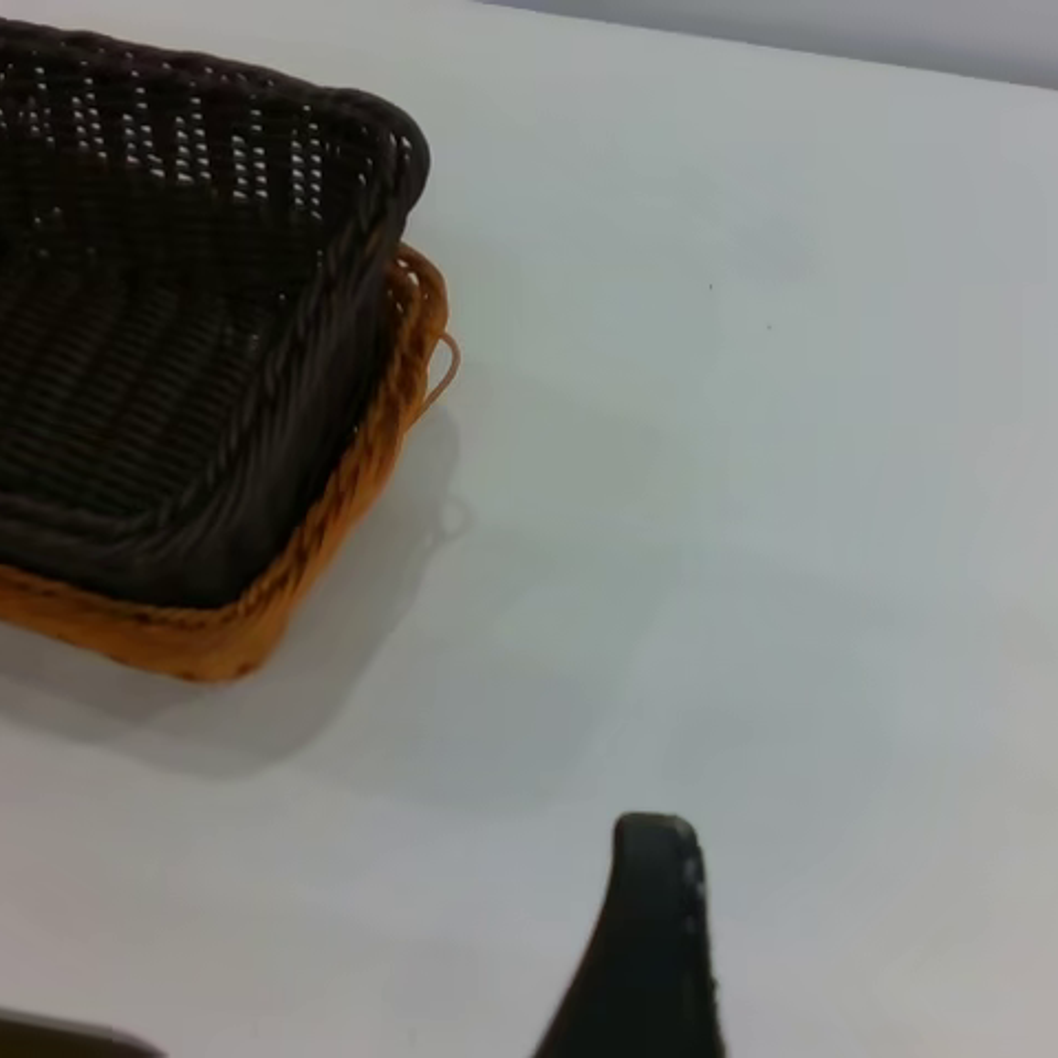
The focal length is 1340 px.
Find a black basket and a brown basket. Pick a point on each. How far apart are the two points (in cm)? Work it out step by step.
Black basket: pixel (73, 331), depth ≈ 58.5 cm
Brown basket: pixel (294, 585), depth ≈ 45.9 cm
Difference across the image ≈ 15.8 cm
Depth difference = 58.5 - 45.9 = 12.6 cm
Distance = sqrt(difference across the image^2 + depth difference^2) = sqrt(15.8^2 + 12.6^2) = 20.2 cm
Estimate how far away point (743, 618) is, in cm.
54.8
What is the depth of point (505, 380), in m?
0.611
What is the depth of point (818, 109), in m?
0.726
